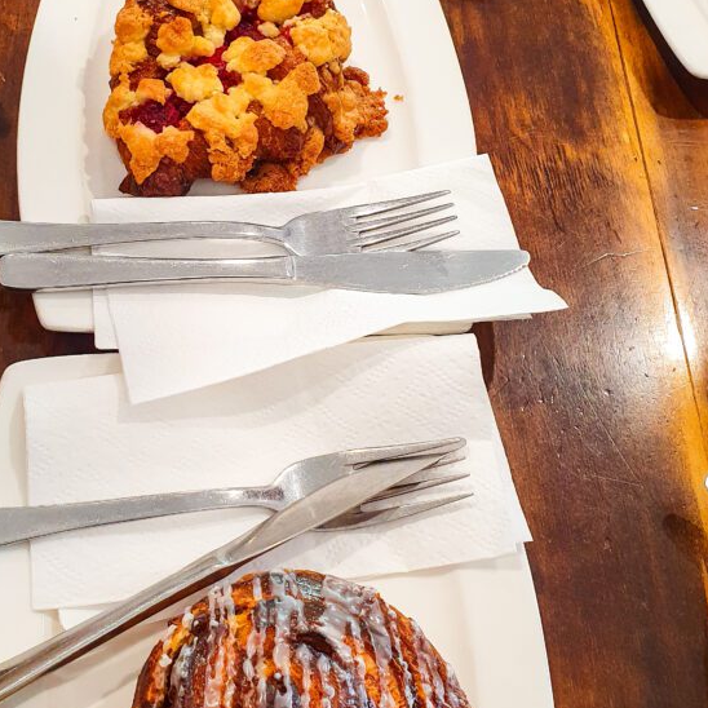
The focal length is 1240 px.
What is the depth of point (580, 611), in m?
0.42
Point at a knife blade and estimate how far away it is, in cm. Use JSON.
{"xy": [145, 602], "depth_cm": 38.5}
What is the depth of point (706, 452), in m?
0.46
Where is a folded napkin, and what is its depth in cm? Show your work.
Pixel: (253, 454)
Opposite edges: (27, 494), (500, 438)
Size in pixels = sqrt((500 - 27)^2 + (494 - 438)^2) = 476 px
True size ≈ 16.2 cm
Depth = focal length * true size / size in pixels = 1240 * 16.2 / 476 = 42.2 cm
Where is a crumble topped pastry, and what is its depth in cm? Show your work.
Pixel: (235, 79)
Opposite edges: (106, 106), (346, 58)
Size in pixels = sqrt((346 - 106)^2 + (106 - 58)^2) = 245 px
True size ≈ 9.5 cm
Depth = focal length * true size / size in pixels = 1240 * 9.5 / 245 = 48.1 cm
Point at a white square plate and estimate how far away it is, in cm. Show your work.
Pixel: (84, 52)
Opposite edges: (21, 111), (454, 52)
Size in pixels = sqrt((454 - 21)^2 + (111 - 52)^2) = 437 px
True size ≈ 17.7 cm
Depth = focal length * true size / size in pixels = 1240 * 17.7 / 437 = 50.2 cm
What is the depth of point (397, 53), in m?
0.52
